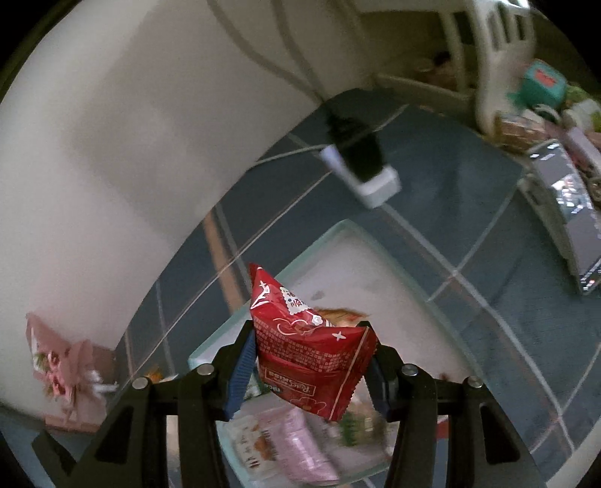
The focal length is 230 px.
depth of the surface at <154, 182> about 34.1 cm
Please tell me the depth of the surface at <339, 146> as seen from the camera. about 20.5 cm
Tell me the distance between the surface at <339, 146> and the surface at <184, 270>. about 37.2 cm
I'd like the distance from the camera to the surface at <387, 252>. about 23.8 cm
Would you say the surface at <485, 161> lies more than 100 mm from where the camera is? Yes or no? yes
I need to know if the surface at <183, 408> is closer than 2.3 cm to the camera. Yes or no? no
